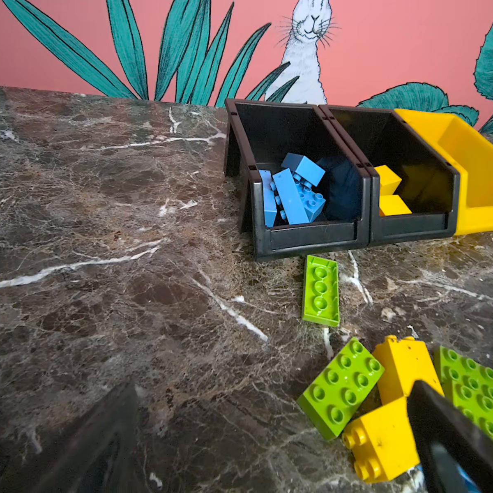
Best lateral move for the gripper to line up with the yellow brick at (388, 178): right.
Decreasing the gripper's distance from the blue brick at (297, 163) requires a lateral move to the right.
